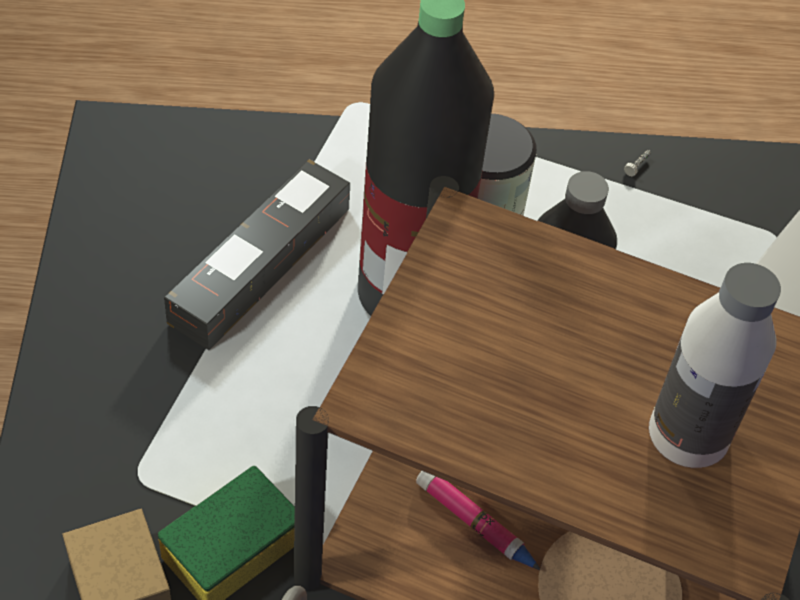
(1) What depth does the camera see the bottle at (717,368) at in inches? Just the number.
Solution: 30.4
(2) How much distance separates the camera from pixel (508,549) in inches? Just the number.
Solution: 40.3
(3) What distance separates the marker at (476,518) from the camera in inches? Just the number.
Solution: 40.7
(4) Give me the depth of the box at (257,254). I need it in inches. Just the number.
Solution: 45.4
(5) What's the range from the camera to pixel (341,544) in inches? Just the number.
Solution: 40.6
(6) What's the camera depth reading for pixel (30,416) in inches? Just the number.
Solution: 42.9
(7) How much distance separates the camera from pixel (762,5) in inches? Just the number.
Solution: 106.2
